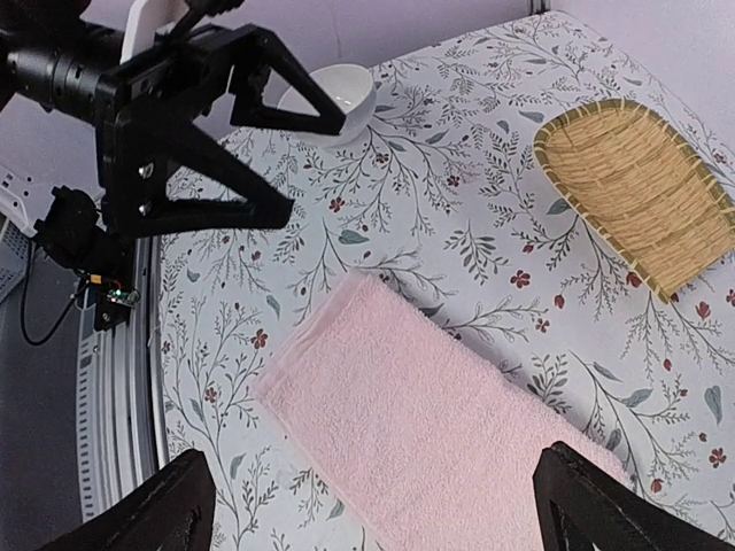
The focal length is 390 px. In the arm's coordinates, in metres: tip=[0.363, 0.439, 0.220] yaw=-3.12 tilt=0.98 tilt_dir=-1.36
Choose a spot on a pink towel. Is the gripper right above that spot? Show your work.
Pink towel: at (427, 442)
Spot straight below the gripper: (448, 470)
Offset right in the picture ≈ -0.014 m
Offset up in the picture ≈ 0.023 m
Picture right, in the arm's axes = (cos(yaw), sin(yaw)) = (cos(-3.12), sin(-3.12)) = (-1.000, -0.022)
Picture up, in the arm's axes = (-sin(yaw), cos(yaw)) = (0.022, -1.000)
Move = offset right × picture right + offset up × picture up = -0.014 × (-1.000, -0.022) + 0.023 × (0.022, -1.000) = (0.015, -0.023) m
Goal = tip + move = (0.363, 0.439) + (0.015, -0.023) = (0.378, 0.416) m
Length of the move = √(0.015² + (-0.023)²) = 0.027 m
Lined up (within 0.02 m)? 0.027 ≥ 0.02, so no
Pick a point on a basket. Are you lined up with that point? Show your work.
Basket: at (626, 171)
Spot straight below the gripper: (448, 470)
Offset right in the picture ≈ 0.214 m
Offset up in the picture ≈ 0.246 m
Picture right, in the arm's axes = (cos(yaw), sin(yaw)) = (cos(-3.12), sin(-3.12)) = (-1.000, -0.022)
Picture up, in the arm's axes = (-sin(yaw), cos(yaw)) = (0.022, -1.000)
Move = offset right × picture right + offset up × picture up = 0.214 × (-1.000, -0.022) + 0.246 × (0.022, -1.000) = (-0.209, -0.251) m
Goal = tip + move = (0.363, 0.439) + (-0.209, -0.251) = (0.154, 0.188) m
Length of the move = √((-0.209)² + (-0.251)²) = 0.327 m
Lined up (within 0.02 m)? 0.327 ≥ 0.02, so no
